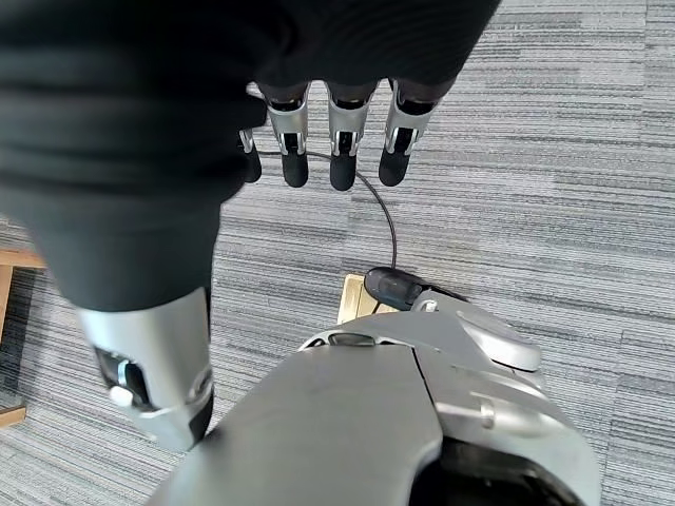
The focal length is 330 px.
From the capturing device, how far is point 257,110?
0.220ft

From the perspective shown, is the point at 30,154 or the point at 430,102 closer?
the point at 30,154

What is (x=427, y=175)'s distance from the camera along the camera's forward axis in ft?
2.008

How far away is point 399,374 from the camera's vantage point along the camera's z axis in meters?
0.091

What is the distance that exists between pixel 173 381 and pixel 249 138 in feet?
0.306

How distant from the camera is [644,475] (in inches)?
20.02

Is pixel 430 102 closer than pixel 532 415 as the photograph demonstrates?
No

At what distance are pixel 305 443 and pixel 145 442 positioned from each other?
837 mm

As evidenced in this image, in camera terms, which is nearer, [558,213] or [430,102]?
[430,102]

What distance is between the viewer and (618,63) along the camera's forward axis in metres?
0.551

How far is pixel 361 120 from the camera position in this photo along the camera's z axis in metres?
0.157

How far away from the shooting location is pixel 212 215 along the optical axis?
0.069 m

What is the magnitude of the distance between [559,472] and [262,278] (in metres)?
0.627

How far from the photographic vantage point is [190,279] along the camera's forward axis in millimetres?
72

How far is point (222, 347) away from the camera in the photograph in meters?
0.694

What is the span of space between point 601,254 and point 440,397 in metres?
0.639

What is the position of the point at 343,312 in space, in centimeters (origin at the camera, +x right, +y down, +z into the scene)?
(4.3, 8.6, 62.1)

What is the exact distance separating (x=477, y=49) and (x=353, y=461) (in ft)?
2.456

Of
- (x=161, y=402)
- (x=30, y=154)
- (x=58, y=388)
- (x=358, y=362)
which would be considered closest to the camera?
(x=30, y=154)

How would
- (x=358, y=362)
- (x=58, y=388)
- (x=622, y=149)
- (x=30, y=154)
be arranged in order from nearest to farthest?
1. (x=30, y=154)
2. (x=358, y=362)
3. (x=622, y=149)
4. (x=58, y=388)

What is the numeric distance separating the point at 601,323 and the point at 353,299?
0.408 metres

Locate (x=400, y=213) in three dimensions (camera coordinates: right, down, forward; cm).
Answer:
(14.9, -10.0, 61.9)

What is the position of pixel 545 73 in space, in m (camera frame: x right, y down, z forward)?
(0.391, -0.336, 0.572)
